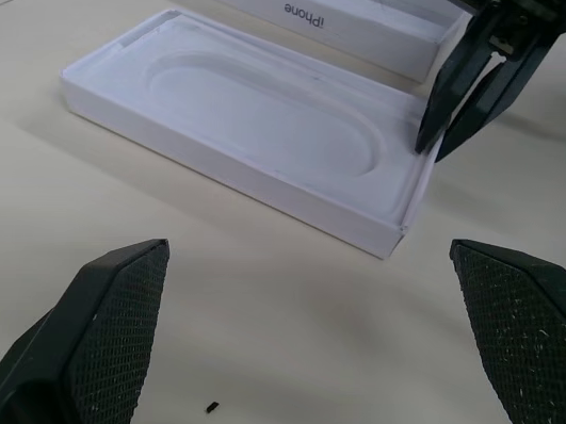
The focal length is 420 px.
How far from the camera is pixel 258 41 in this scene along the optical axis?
25.3cm

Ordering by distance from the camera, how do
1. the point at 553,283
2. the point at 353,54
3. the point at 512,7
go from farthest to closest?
1. the point at 353,54
2. the point at 512,7
3. the point at 553,283

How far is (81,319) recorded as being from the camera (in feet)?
0.204

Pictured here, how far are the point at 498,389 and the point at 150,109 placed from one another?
0.177 meters

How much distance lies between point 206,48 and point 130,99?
0.218 feet

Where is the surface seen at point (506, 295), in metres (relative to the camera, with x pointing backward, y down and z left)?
(-0.080, 0.016, -0.043)

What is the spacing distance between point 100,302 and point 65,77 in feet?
0.563

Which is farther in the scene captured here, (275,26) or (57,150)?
(275,26)

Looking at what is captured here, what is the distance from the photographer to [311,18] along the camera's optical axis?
28.9 cm

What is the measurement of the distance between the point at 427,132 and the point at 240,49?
0.120 meters

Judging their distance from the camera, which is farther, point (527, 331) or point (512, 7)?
point (512, 7)

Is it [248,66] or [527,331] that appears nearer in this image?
[527,331]

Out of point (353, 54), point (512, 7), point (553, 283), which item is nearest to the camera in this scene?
point (553, 283)

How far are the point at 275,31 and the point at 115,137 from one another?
150 mm

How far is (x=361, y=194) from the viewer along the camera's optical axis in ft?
0.620

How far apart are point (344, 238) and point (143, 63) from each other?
0.142 meters

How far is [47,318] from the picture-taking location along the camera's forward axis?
63 mm

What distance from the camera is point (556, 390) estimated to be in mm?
66

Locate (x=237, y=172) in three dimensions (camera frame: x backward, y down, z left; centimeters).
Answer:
(-18.7, -1.8, 2.0)

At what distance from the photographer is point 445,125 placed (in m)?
0.206

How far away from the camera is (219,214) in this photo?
0.191 metres

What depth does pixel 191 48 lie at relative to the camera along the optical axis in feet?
0.789

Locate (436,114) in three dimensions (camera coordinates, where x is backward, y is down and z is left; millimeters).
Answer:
(-202, -47, -73)
